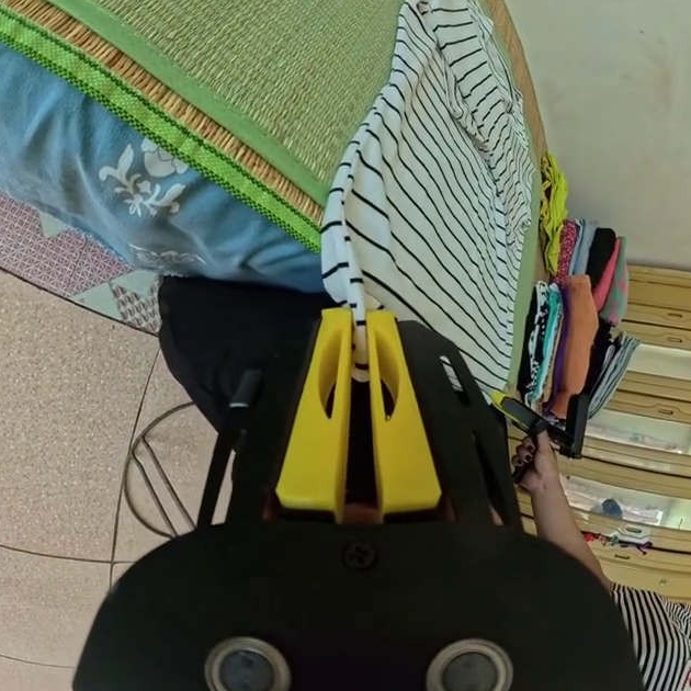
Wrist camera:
For the surface at 573,219 versus the surface at 196,323, the deeper object is the surface at 573,219.
The z-distance from the camera to the surface at 128,187 is 15 centimeters.
Along the optical axis, the surface at 163,491 lies beyond the surface at 189,359 by 41 centimeters.
The scene depth at the surface at 249,79 is 14 centimeters.
The surface at 163,229 is at a depth of 20 centimeters.
From the surface at 573,219 to the surface at 249,79 it is 184 centimeters.
